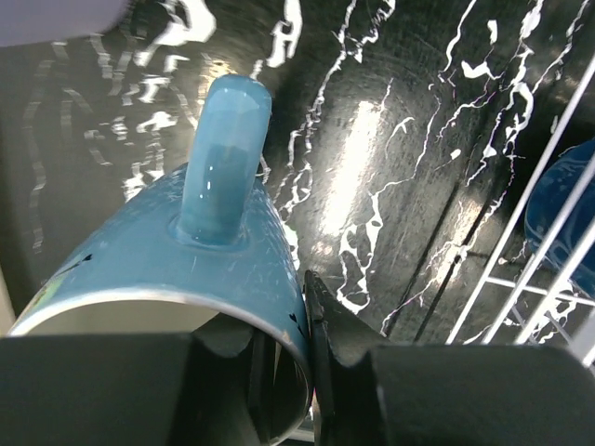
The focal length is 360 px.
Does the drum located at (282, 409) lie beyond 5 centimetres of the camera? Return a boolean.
not in the image
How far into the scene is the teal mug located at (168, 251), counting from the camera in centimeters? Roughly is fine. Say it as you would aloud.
nine centimetres
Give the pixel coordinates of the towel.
can't see any towel
